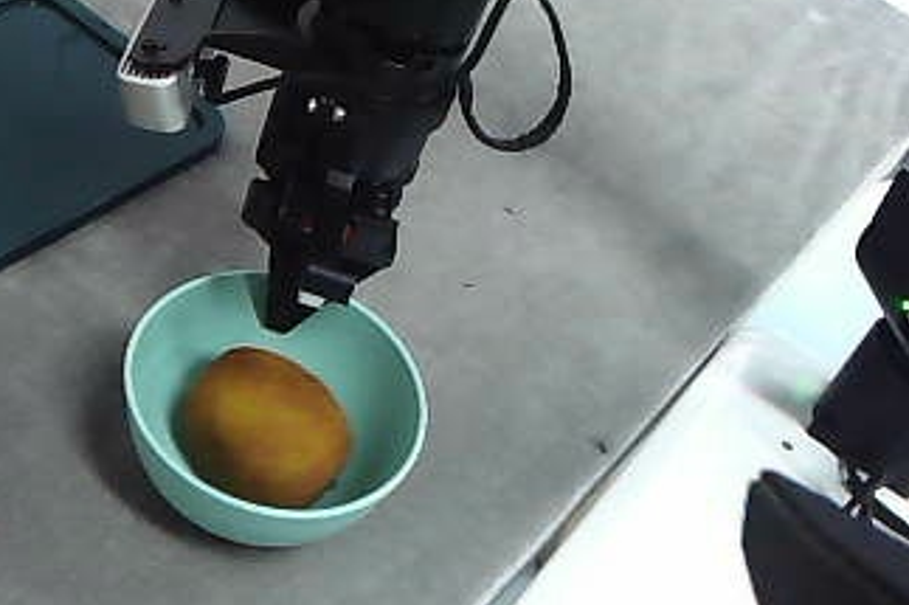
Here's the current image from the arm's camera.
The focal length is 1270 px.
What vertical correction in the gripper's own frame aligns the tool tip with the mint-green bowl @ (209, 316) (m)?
0.163 m down
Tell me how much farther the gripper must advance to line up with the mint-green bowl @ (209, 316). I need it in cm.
about 38.7 cm
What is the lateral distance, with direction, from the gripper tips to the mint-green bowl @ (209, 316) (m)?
0.030 m to the left
